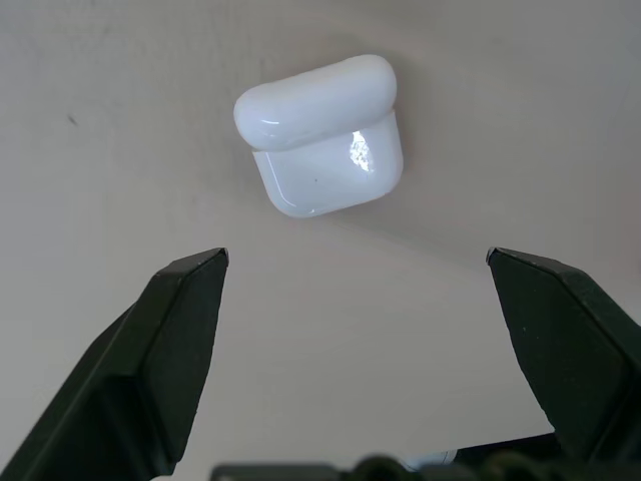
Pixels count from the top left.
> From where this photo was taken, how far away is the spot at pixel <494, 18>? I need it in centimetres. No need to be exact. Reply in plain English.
The z-distance from the camera to the spot at pixel <494, 18> is 12 centimetres.
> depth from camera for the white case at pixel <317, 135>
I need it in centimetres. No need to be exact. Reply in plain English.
The distance from the camera to the white case at pixel <317, 135> is 12 centimetres.
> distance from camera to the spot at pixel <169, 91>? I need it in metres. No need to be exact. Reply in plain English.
Measured from the camera, the spot at pixel <169, 91> is 0.13 metres away.
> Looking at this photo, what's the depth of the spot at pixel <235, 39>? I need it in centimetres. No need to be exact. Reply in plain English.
In this image, the depth of the spot at pixel <235, 39> is roughly 12 centimetres.
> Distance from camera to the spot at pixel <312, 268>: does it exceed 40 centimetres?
No.
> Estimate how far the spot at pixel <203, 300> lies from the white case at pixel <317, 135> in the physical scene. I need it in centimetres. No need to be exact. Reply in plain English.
Straight-line distance, the white case at pixel <317, 135> to the spot at pixel <203, 300>: 6 centimetres.
